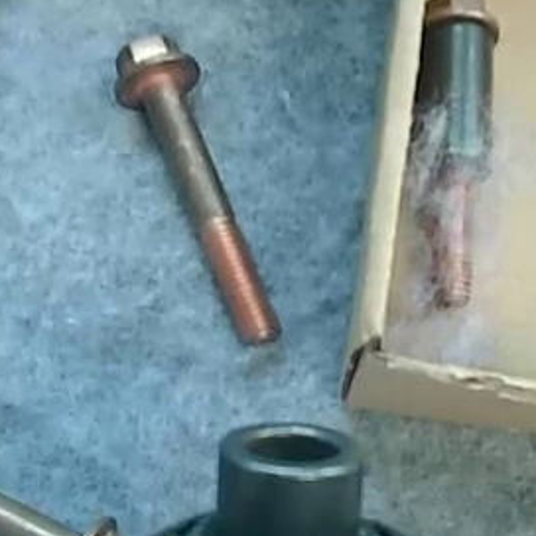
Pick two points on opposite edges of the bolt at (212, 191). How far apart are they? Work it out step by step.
Physical span ≈ 7.3 cm
Endpoints: (136, 39), (279, 325)
Span in the image = √((279 − 136)² + (325 − 39)²) = 320 px
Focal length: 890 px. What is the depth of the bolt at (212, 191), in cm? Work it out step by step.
Distance = focal length × physical span / span in the image = 890 × 7.3 / 320 = 20.3 cm
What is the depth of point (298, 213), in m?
0.212
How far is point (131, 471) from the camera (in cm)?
19.5
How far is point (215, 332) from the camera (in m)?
0.204
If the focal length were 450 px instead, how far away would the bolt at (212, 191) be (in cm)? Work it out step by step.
Distance = focal length × physical span / span in the image = 450 × 7.3 / 320 = 10.3 cm
